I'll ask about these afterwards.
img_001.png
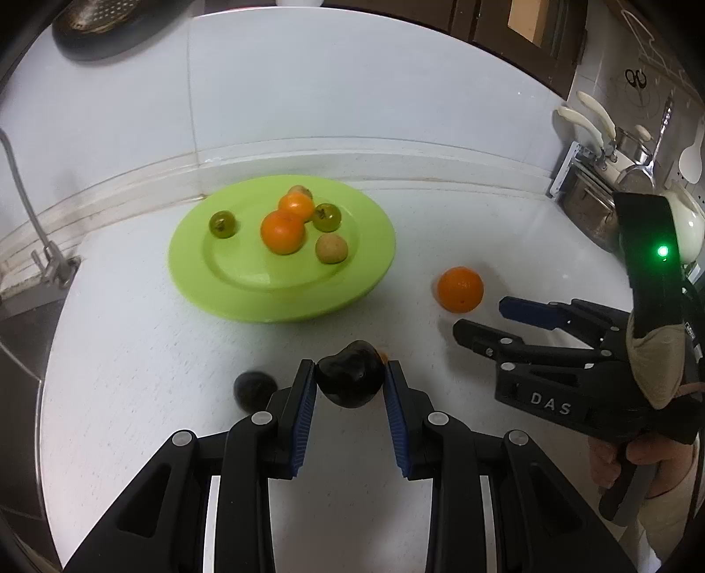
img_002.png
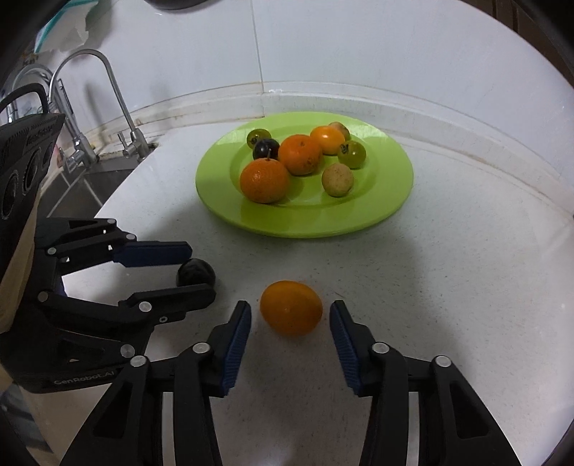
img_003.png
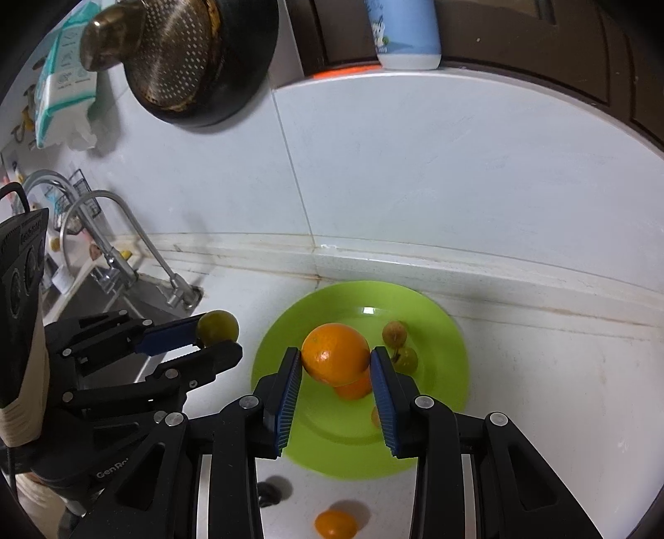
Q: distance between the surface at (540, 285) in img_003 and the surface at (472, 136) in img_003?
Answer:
About 0.190 meters
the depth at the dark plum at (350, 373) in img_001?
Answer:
About 0.106 meters
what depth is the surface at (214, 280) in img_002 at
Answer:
About 0.142 meters
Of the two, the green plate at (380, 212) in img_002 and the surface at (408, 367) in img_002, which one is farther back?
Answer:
The green plate at (380, 212) in img_002
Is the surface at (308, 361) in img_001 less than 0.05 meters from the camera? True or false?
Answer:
False
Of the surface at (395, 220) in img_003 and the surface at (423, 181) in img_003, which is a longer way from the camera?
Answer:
The surface at (395, 220) in img_003
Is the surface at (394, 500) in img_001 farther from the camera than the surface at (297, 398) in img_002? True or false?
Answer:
True
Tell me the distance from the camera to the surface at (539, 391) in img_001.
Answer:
About 0.092 meters
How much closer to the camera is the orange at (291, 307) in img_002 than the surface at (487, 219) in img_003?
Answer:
0.109 meters
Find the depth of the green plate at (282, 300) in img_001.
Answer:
About 0.201 meters
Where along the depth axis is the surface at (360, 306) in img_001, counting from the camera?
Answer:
About 0.222 meters
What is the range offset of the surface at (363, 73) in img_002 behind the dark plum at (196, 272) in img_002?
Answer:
About 0.086 meters
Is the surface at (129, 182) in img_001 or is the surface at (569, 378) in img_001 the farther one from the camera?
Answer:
The surface at (129, 182) in img_001
